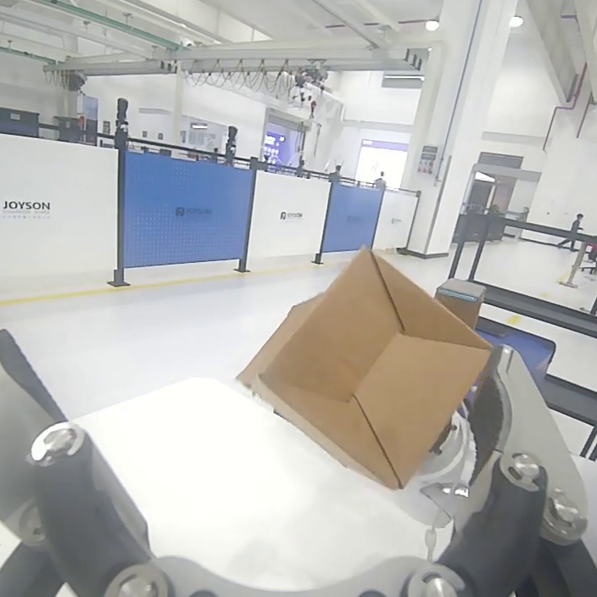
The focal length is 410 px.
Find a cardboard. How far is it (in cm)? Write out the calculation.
Location: (463, 298)
Edges: (436, 291), (480, 307)
Span in pixels = √((480 − 436)² + (307 − 291)²) = 47 px
Actual span ≈ 7.9 cm
Depth = focal length × actual span / span in pixels = 410 × 7.9 / 47 = 68.9 cm
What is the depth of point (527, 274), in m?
5.95
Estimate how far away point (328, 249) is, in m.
5.27
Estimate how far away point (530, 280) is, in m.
5.85
